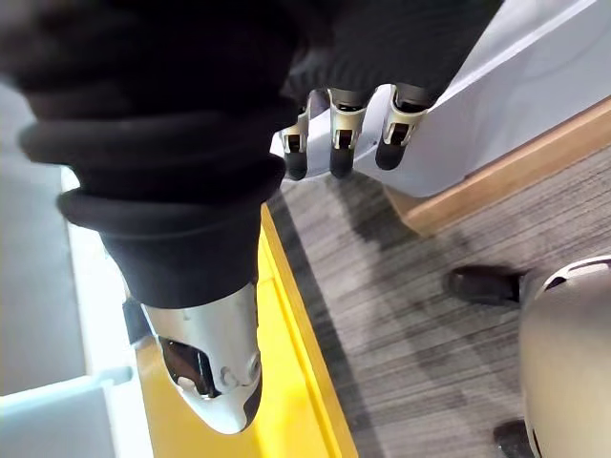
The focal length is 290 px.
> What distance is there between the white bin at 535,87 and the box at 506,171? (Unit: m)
~0.205 meters
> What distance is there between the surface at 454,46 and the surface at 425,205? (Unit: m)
~0.400 meters
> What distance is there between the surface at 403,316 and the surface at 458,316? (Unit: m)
~0.101 meters
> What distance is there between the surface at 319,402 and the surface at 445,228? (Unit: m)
~0.403 meters
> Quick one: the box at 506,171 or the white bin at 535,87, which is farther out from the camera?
My answer is the box.
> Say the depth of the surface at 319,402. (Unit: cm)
About 48.8 centimeters from the camera.
